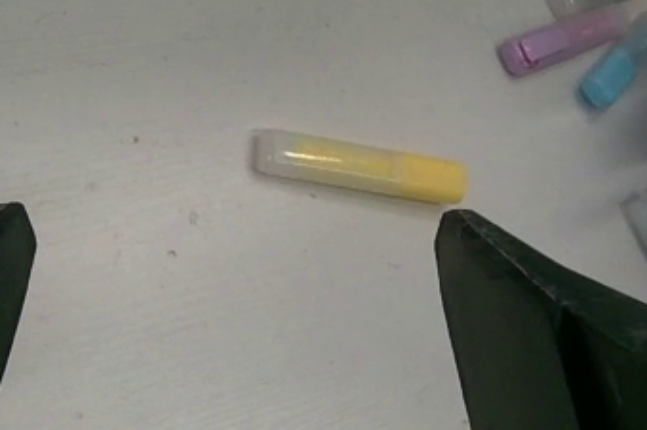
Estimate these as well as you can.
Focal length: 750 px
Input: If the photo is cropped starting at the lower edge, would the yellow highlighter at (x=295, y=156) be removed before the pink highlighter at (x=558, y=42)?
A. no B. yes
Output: B
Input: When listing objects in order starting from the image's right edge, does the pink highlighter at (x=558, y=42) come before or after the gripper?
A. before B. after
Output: A
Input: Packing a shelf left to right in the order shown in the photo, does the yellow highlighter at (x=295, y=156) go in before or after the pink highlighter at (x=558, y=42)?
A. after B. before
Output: B
